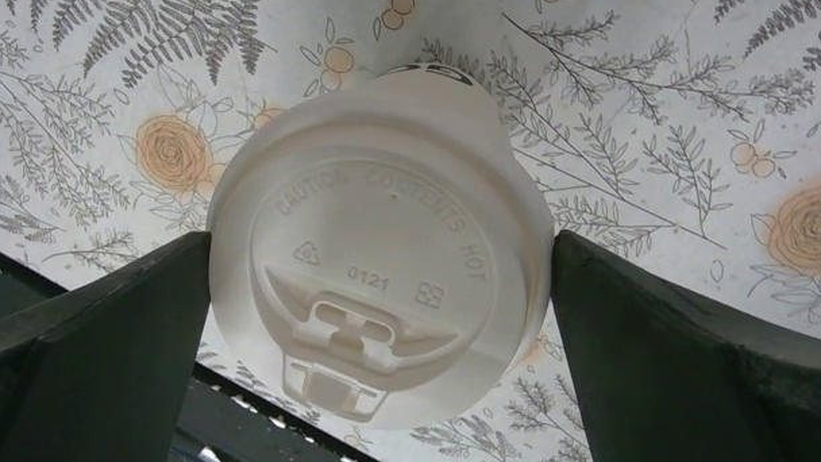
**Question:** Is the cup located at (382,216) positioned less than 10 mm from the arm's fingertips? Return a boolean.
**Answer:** false

